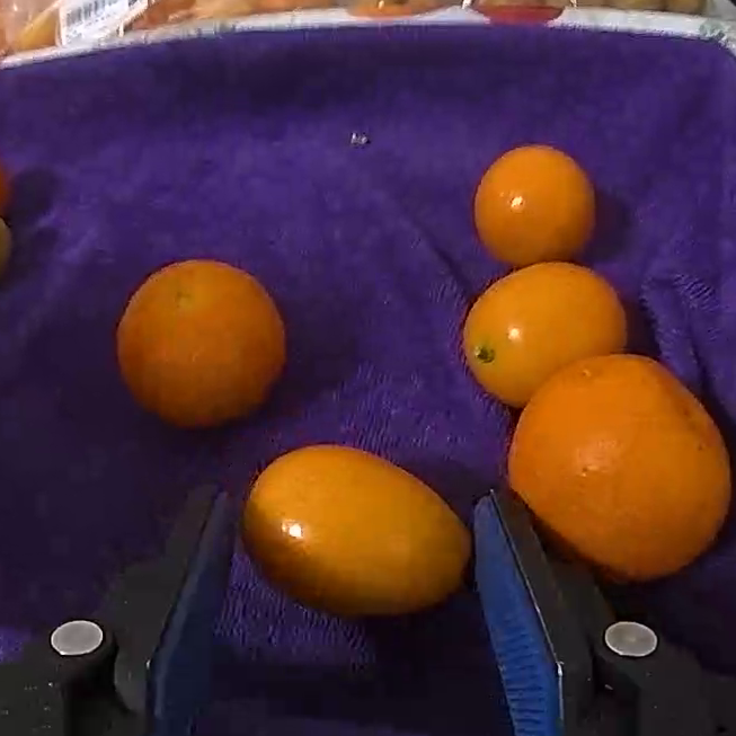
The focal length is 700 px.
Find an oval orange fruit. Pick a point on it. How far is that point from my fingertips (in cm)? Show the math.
Where the fingertips would meet: pixel (358, 519), depth ≈ 12.9 cm
Oval orange fruit: pixel (357, 531), depth ≈ 11.3 cm
Ahead = object depth - fingertip depth = 11.3 - 12.9 = -1.6 cm
Right of the fingertips ≈ 0.0 cm
Down from the fingertips ≈ -0.3 cm
Straight-line distance = √(ahead² + right² + down²) = √((-1.6)² + 0.0² + (-0.3)²) = 1.6 cm
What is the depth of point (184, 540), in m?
0.10
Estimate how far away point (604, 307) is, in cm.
13.5
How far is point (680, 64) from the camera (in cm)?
18.2
